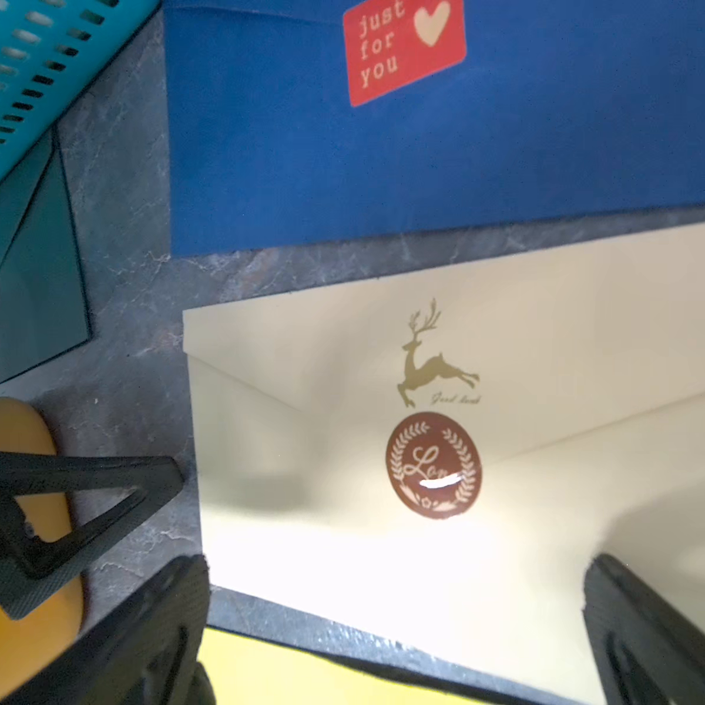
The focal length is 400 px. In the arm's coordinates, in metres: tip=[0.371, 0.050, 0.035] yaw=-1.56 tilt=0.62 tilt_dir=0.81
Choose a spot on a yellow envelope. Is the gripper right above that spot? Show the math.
Yellow envelope: at (567, 351)
Going straight down, the gripper lands at: (437, 527)
Gap right in the image ≈ 0.035 m
Gap up in the image ≈ 0.051 m
Image right, in the arm's axes = (cos(yaw), sin(yaw)) = (cos(-1.56), sin(-1.56)) = (0.011, -1.000)
Image up, in the arm's axes = (-sin(yaw), cos(yaw)) = (1.000, 0.011)
Move = gap right * image right + gap up * image up = 0.035 * (0.011, -1.000) + 0.051 * (1.000, 0.011) = (0.051, -0.034) m
Goal = tip + move = (0.371, 0.050) + (0.051, -0.034) = (0.422, 0.016) m
Length of the move = sqrt(0.051^2 + (-0.034)^2) = 0.061 m
Lined up (within 0.02 m)? 0.061 >= 0.02, so no
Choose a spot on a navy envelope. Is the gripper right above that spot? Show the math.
Navy envelope: at (614, 104)
Going straight down, the gripper lands at: (437, 527)
Gap right in the image ≈ 0.043 m
Gap up in the image ≈ 0.105 m
Image right, in the arm's axes = (cos(yaw), sin(yaw)) = (cos(-1.56), sin(-1.56)) = (0.011, -1.000)
Image up, in the arm's axes = (-sin(yaw), cos(yaw)) = (1.000, 0.011)
Move = gap right * image right + gap up * image up = 0.043 * (0.011, -1.000) + 0.105 * (1.000, 0.011) = (0.105, -0.042) m
Goal = tip + move = (0.371, 0.050) + (0.105, -0.042) = (0.476, 0.008) m
Length of the move = sqrt(0.105^2 + (-0.042)^2) = 0.113 m
Lined up (within 0.02 m)? 0.113 >= 0.02, so no
